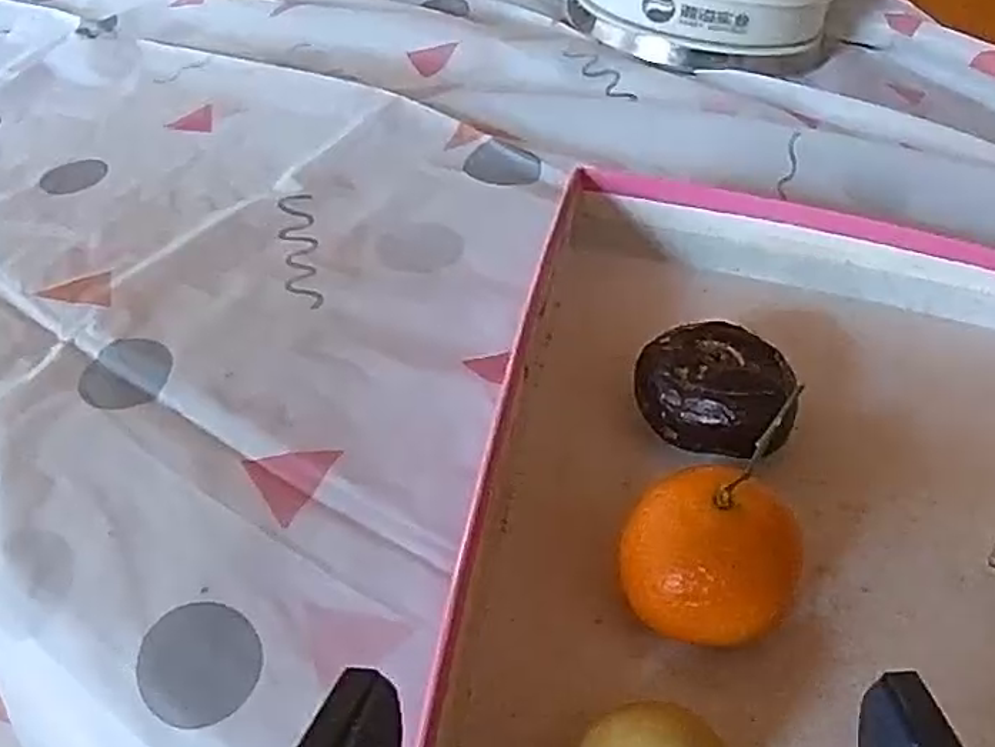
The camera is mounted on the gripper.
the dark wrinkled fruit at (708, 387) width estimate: 39 millimeters
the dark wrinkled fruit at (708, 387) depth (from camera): 226 millimeters
